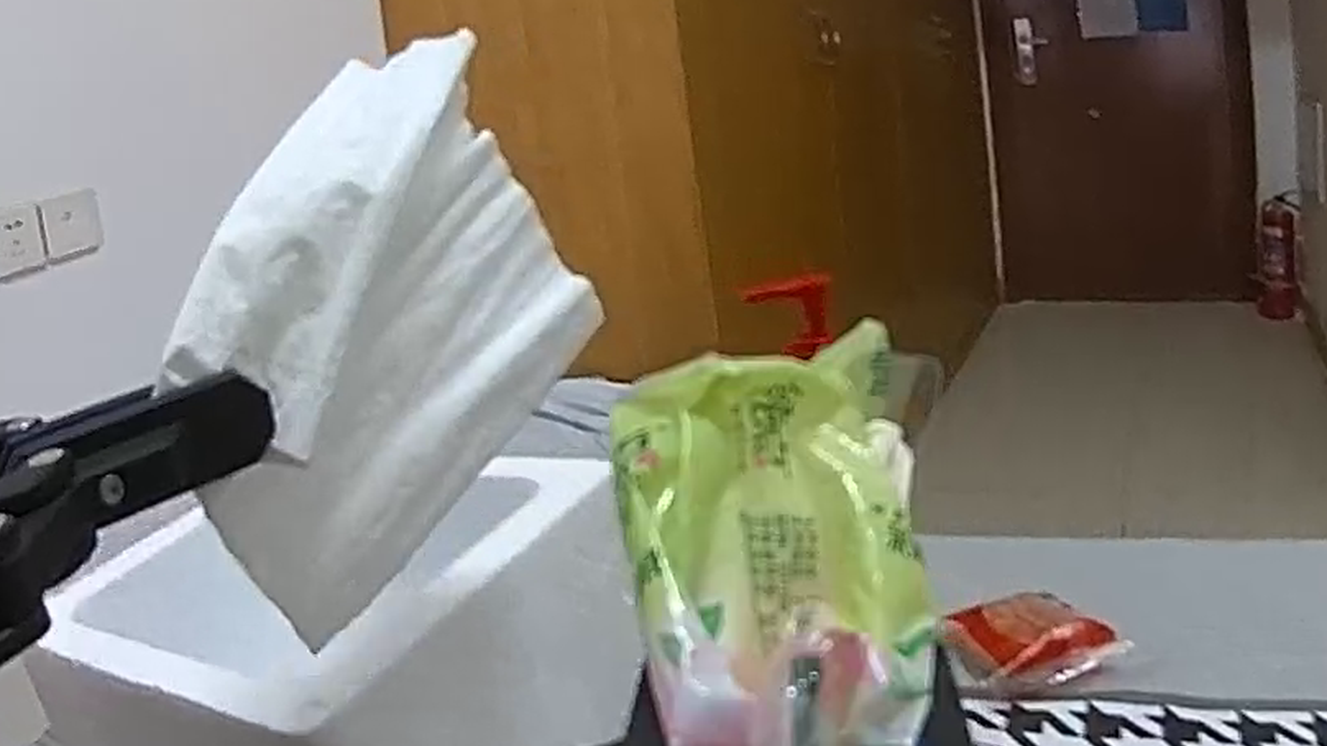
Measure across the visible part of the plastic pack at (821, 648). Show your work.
Real size ≈ 3.3 cm
Edges: (650, 677), (937, 630)
Apparent size = √((937 - 650)² + (677 - 630)²) = 291 px
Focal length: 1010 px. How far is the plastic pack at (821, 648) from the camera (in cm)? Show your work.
Depth = focal length × real size / apparent size = 1010 × 3.3 / 291 = 11.5 cm
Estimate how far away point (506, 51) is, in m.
1.570
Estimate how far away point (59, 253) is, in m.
1.073
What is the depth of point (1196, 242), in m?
3.664
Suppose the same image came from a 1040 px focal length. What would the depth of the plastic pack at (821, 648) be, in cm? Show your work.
Depth = focal length × real size / apparent size = 1040 × 3.3 / 291 = 11.8 cm
